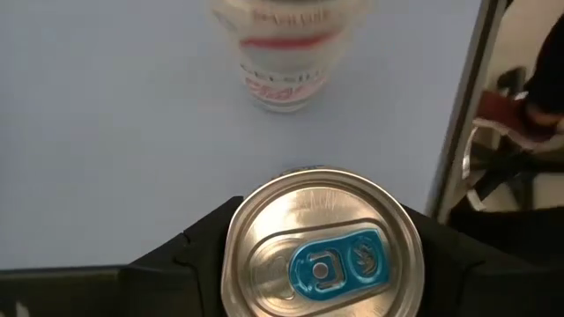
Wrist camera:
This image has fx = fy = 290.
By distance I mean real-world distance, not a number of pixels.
Checking: how far is pixel <336, 293> from pixel <411, 181>?
Answer:
~0.166 metres
From where this photo was taken, how far away is the canned beverage located at <322, 265>?
Answer:
~0.075 metres
What's the distance to pixel <40, 194> from the camera position?
Answer:
~0.183 metres
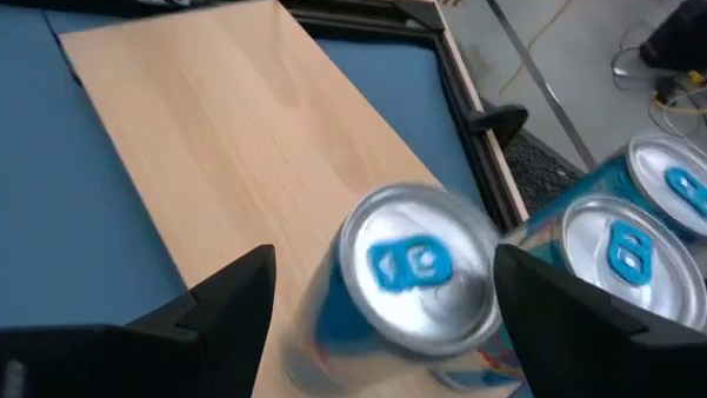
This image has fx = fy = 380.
Checking: how far is pixel <679, 190> from pixel <138, 136>?
Answer:
~0.294 metres
From where this photo was taken, how far away is the shelf located at <242, 138>?
Answer:
~0.273 metres
What's the distance to pixel <679, 190> from the camera position?
Answer:
~0.145 metres
